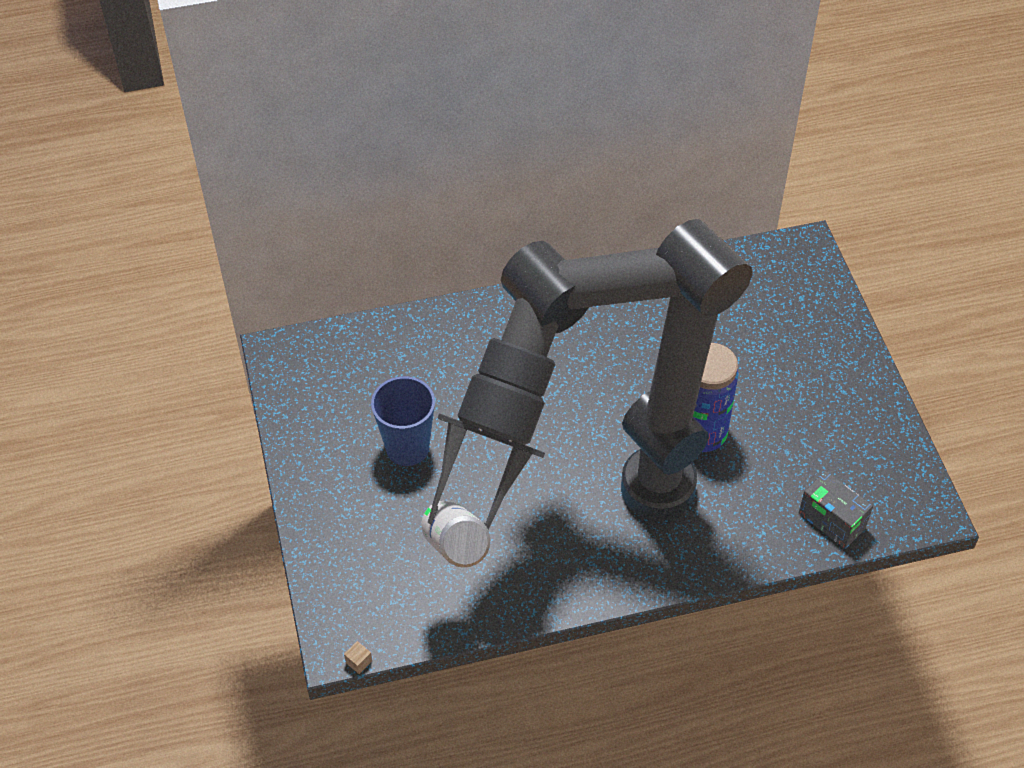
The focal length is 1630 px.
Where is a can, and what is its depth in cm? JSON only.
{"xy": [457, 534], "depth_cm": 164.4}
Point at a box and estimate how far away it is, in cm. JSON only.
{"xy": [835, 509], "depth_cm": 188.2}
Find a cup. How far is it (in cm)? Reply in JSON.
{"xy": [404, 410], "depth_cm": 198.0}
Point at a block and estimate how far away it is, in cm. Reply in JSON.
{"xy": [358, 657], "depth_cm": 180.6}
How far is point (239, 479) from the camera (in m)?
2.779
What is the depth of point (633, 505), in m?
1.926
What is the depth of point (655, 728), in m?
2.507
